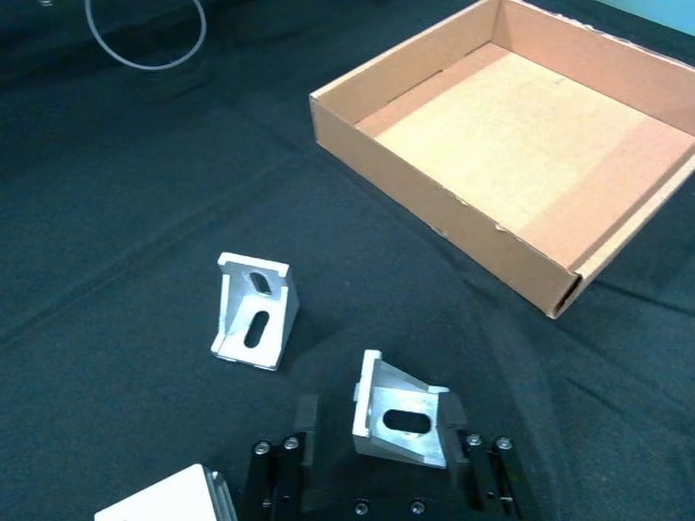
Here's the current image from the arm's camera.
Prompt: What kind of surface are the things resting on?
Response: They are on a surface covered with dark, slightly wrinkled cloth.

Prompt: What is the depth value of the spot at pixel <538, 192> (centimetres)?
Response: Around 27.6 cm.

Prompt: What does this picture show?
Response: A gripper's dark fingers are around a silver slotted bracket, with a similar bracket and an empty open cardboard box nearby on dark cloth.

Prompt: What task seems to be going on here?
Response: Picking up metal brackets, perhaps to box them

